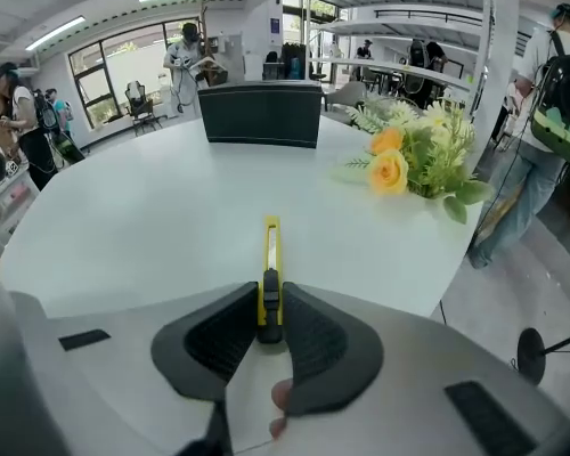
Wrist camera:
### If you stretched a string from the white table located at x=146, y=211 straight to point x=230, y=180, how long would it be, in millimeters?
110

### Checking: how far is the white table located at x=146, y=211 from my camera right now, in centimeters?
16.7

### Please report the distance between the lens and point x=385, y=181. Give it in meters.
0.147

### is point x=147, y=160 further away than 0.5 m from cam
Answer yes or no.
No

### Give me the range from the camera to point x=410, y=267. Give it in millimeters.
125

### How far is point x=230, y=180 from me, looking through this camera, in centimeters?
20.0

